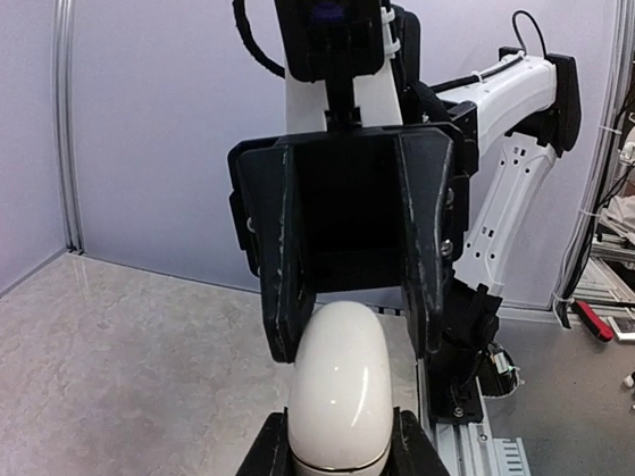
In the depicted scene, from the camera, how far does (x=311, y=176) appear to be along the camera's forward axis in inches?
6.01

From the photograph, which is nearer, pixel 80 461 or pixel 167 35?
pixel 80 461

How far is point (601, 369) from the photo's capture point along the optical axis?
512 mm

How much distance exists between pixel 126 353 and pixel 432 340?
1.693ft

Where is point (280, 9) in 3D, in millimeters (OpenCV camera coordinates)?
(-13, -74, 116)

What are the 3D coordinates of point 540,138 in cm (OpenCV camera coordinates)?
(24.9, -11.2, 39.4)

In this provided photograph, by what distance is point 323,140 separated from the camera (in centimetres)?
14.7

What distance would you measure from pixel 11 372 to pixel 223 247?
1.452ft

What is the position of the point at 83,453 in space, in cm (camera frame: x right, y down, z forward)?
(-25.4, 23.3, 34.0)

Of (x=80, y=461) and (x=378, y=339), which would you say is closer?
(x=378, y=339)

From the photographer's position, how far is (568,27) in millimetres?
494

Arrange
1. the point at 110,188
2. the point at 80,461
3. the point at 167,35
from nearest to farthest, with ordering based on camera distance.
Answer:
the point at 80,461 < the point at 167,35 < the point at 110,188

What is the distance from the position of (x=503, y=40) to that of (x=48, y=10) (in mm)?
829

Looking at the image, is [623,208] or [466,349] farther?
[623,208]

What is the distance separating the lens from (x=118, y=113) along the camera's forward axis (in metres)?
0.682

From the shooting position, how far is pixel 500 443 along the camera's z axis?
40.1 centimetres

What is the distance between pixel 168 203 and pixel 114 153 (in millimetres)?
156

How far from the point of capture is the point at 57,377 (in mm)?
431

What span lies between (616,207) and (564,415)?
39.76 inches

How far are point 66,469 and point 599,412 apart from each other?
0.668m

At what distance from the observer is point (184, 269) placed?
78.6 centimetres

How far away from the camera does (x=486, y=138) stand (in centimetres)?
30.3

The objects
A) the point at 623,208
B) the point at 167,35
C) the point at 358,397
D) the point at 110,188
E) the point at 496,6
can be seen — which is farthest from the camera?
the point at 623,208
